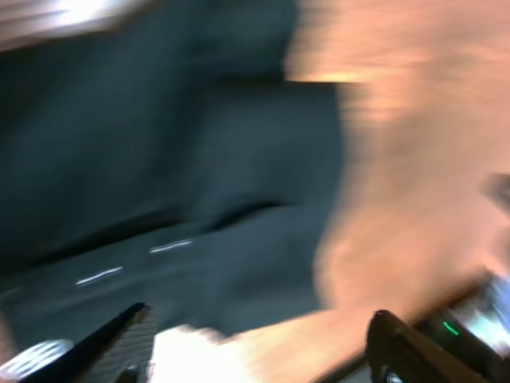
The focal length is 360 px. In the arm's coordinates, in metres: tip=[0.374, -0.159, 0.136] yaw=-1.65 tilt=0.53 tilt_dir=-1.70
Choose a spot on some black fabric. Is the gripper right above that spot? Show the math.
Black fabric: pixel (137, 141)
Where the gripper would land: (137, 155)
Error right in the image ≈ 0.001 m
Error up in the image ≈ 0.008 m
Image right, in the arm's axes = (cos(yaw), sin(yaw)) = (cos(-1.65), sin(-1.65)) = (-0.079, -0.997)
Image up, in the arm's axes = (-sin(yaw), cos(yaw)) = (0.997, -0.079)
Move = error right × image right + error up × image up = 0.001 × (-0.079, -0.997) + 0.008 × (0.997, -0.079) = (0.008, -0.002) m
New position = tip + move = (0.374, -0.159) + (0.008, -0.002) = (0.382, -0.161) m
Distance to move = √(0.008² + (-0.002)²) = 0.008 m
Lined up (within 0.02 m)? 0.008 < 0.02, so yes
